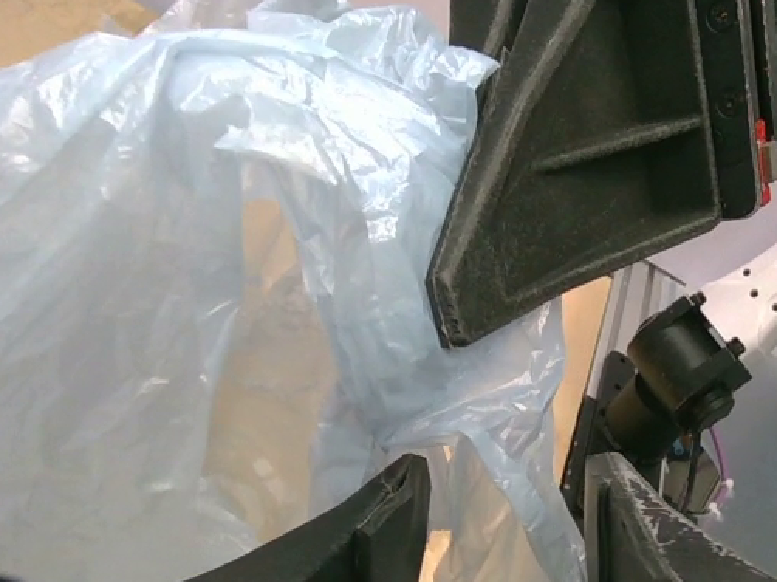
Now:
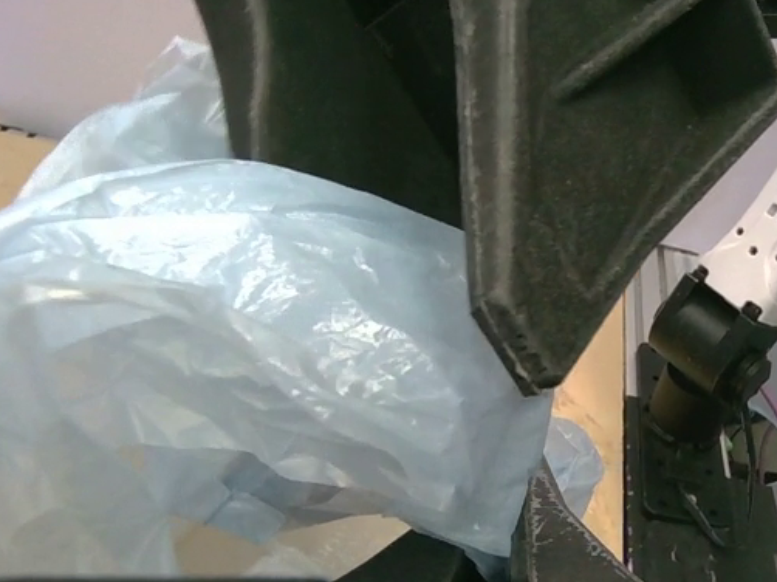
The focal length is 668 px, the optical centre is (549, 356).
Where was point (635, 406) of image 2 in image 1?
[591, 407]
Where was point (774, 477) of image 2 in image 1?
[701, 510]
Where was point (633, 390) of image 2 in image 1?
[593, 393]
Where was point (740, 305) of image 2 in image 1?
[727, 339]
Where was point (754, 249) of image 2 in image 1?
[755, 293]
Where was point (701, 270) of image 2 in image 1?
[700, 296]
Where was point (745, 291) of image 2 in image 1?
[734, 328]
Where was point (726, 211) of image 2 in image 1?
[724, 252]
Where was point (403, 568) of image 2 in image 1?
on the gripper
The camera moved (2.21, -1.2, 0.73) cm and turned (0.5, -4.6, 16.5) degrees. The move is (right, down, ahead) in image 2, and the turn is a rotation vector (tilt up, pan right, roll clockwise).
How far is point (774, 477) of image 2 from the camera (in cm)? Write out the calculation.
Match in image 1: (701, 510)
Lens distortion: small
Corrected for the turn = (701, 510) rotated by (-0.5, 4.6, -16.5) degrees = (798, 461)
Shift in x = 798 - 774 = 24 px
Pixels from centre = 798 - 549 = 249 px
Depth = (focal length × move right - pixels from centre × move ahead) / shift = (668 × 2.21 - 249 × 0.73) / 24 = (1476.28 - 181.77) / 24 = 1294.51 / 24 = 53.9 cm
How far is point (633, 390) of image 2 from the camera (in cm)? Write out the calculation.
Match in image 1: (593, 393)
Lens distortion: small
Corrected for the turn = (593, 393) rotated by (-0.5, 4.6, -16.5) degrees = (656, 377)
Shift in x = 656 - 633 = 23 px
Pixels from centre = 656 - 549 = 107 px
Depth = (focal length × move right - pixels from centre × move ahead) / shift = (668 × 2.21 - 107 × 0.73) / 23 = (1476.28 - 78.11) / 23 = 1398.17 / 23 = 60.8 cm
